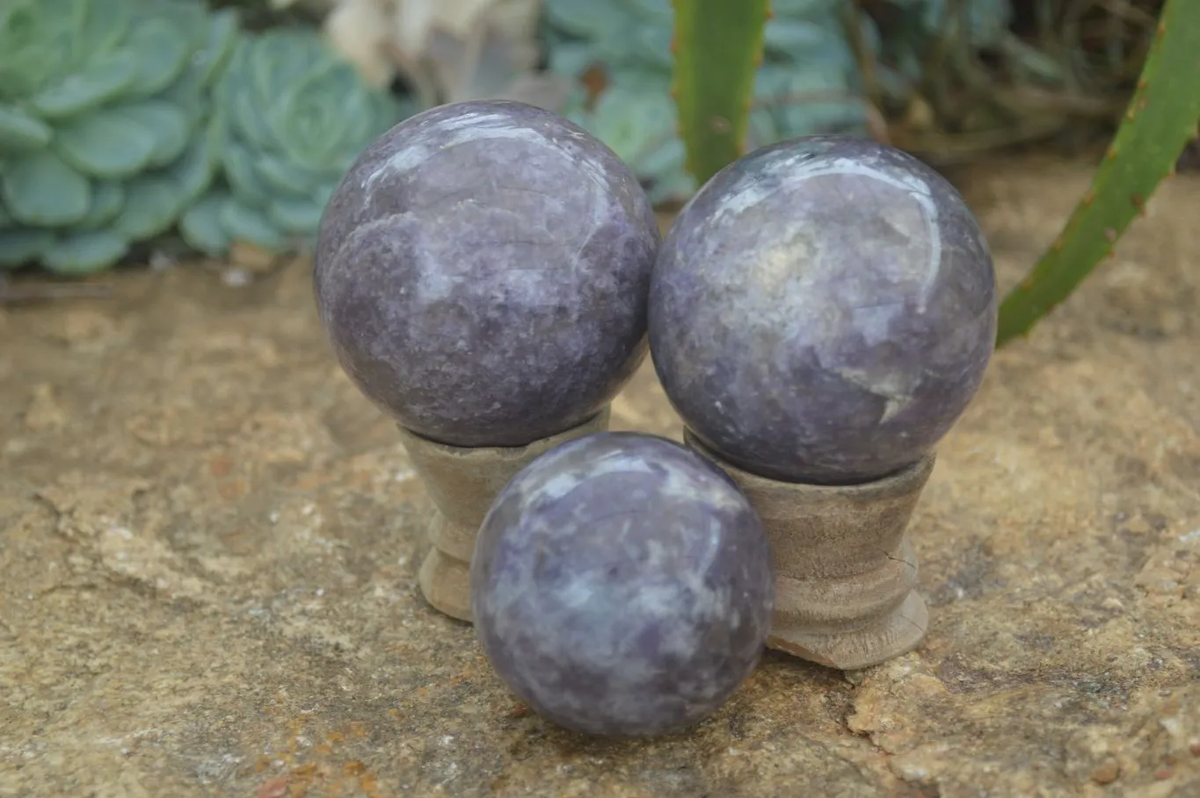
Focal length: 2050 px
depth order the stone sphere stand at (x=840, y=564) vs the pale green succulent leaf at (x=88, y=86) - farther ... the pale green succulent leaf
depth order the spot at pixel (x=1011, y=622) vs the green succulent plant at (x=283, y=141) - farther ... the green succulent plant at (x=283, y=141)
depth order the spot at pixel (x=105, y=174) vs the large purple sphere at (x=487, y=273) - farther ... the spot at pixel (x=105, y=174)
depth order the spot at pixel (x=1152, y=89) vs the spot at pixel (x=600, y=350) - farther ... the spot at pixel (x=1152, y=89)
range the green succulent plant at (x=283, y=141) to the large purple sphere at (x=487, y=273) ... 0.20 m
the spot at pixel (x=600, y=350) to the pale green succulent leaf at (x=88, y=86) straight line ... 0.22 m
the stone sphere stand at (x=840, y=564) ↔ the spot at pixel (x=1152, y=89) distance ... 0.14 m
